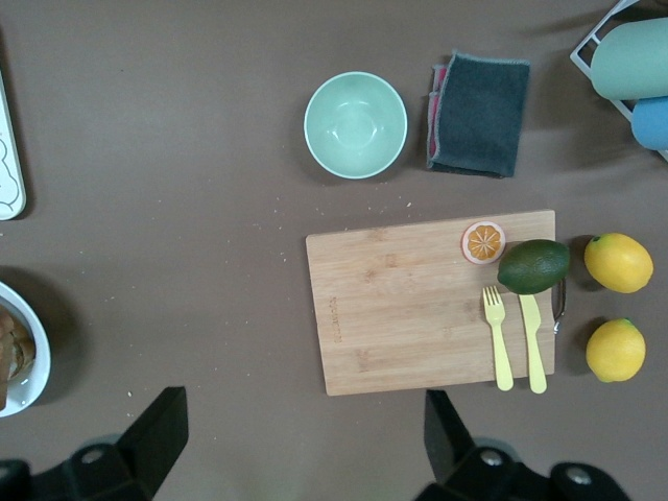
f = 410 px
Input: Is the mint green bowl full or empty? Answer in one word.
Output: Empty
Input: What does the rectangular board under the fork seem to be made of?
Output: It seems to be made of light-coloured wood or bamboo.
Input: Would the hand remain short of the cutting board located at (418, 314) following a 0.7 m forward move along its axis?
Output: no
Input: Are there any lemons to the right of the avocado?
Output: Yes, two lemons.
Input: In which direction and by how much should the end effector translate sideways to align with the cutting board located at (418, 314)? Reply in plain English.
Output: It comes to 0.126 m to the right.
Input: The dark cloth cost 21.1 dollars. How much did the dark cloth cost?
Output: 21.1 dollars
